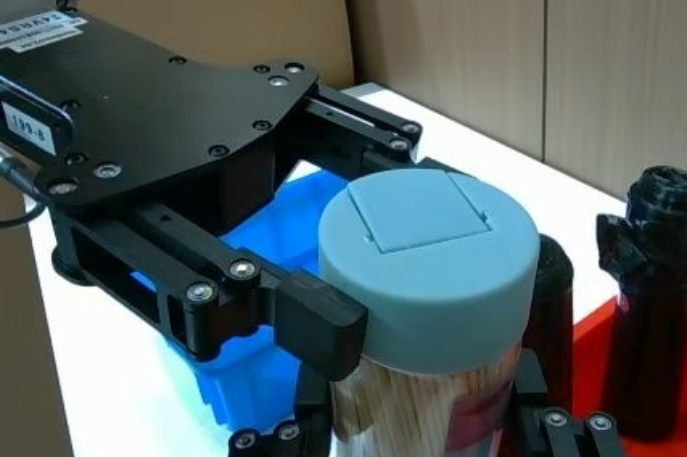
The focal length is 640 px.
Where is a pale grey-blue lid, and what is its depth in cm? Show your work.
Pixel: (431, 247)
Endpoints: (320, 271), (534, 271)
Apparent size = 534 - 320 = 214 px
True size ≈ 4.3 cm
Depth = focal length · true size / apparent size = 640 · 4.3 / 214 = 12.9 cm
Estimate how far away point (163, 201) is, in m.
0.148
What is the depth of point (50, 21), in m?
0.198
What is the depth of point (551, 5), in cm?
62.2
